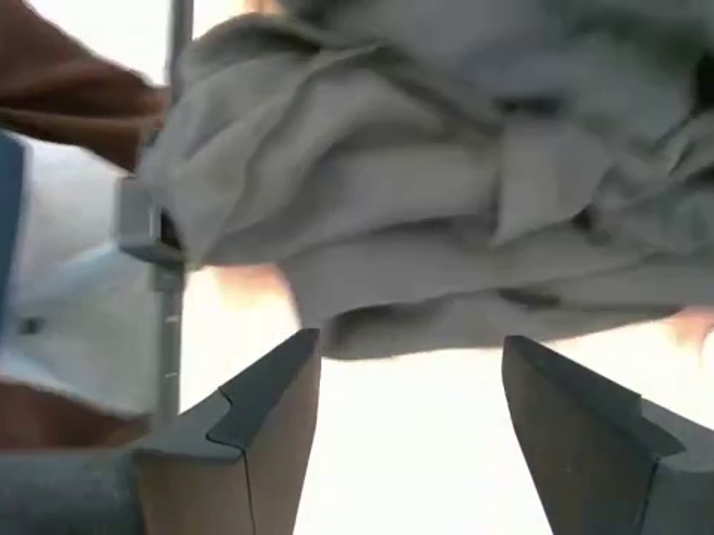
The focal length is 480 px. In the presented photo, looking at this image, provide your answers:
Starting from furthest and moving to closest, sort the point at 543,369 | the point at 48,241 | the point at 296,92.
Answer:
the point at 48,241
the point at 296,92
the point at 543,369

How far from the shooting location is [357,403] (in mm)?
312

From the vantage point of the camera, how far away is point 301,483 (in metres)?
0.089

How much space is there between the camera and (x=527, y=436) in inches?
3.64

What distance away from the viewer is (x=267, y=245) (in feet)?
0.905

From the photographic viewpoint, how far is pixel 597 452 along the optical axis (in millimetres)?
70

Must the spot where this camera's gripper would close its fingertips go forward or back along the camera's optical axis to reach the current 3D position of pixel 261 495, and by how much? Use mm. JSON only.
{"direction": "back", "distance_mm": 43}

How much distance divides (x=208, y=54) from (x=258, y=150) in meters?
0.069

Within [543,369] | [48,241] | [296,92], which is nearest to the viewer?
[543,369]

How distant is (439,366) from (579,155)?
0.153 m

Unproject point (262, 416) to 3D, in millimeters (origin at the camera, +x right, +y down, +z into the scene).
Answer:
(-13, 20, 66)

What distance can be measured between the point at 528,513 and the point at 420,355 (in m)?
0.117

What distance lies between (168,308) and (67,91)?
543 mm

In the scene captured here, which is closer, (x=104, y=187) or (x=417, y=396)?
(x=417, y=396)

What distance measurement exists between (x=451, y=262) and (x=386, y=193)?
5.4 cm

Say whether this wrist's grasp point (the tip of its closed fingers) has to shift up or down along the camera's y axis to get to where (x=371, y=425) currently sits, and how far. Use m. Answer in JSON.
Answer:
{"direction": "down", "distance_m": 0.082}

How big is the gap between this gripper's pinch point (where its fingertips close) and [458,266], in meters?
0.172

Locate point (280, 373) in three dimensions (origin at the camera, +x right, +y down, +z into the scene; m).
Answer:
(-0.013, 0.018, 0.081)

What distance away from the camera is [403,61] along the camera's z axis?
0.884ft

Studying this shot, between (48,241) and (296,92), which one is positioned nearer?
(296,92)

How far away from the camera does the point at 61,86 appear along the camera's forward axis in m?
0.685

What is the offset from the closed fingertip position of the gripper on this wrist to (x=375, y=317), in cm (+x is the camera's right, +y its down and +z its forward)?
(-0.2, 1.2, 19.8)

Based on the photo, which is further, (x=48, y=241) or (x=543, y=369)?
(x=48, y=241)

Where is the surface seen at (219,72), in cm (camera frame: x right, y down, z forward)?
(-7.3, -10.4, 26.0)

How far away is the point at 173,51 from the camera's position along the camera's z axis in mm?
374

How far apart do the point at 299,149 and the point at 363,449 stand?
188mm

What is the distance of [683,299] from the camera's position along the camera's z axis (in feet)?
0.922
